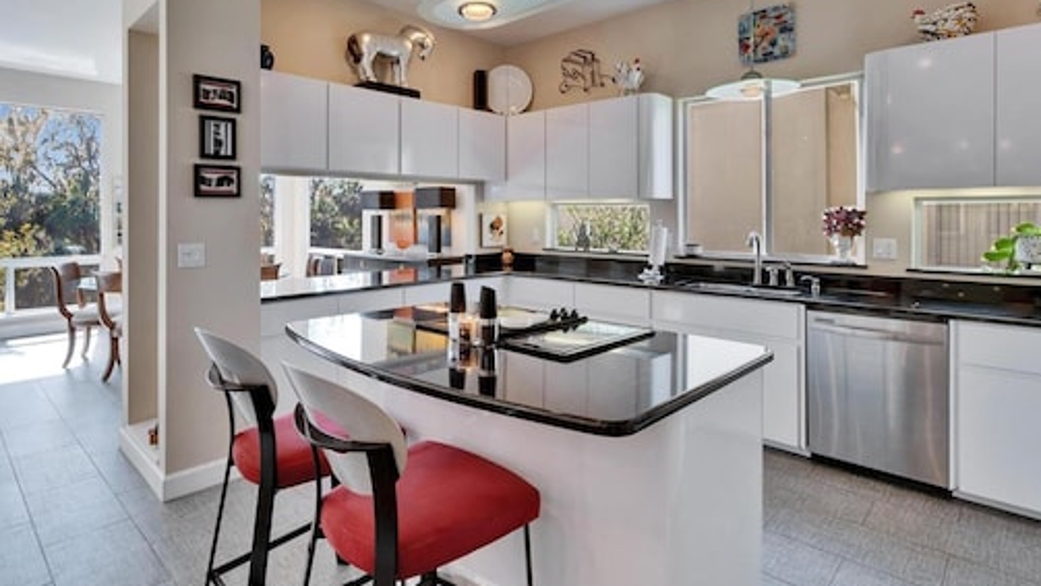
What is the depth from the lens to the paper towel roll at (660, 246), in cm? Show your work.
Edge pixels: (661, 225), (657, 267)
Real size parallel to the image plane ≈ 31.5 cm
Size in the image = sqrt((661 - 657)^2 + (267 - 225)^2) = 42 px
Focal length ≈ 560 px
Depth = focal length * real size / size in the image = 560 * 31.5 / 42 = 420.0 cm
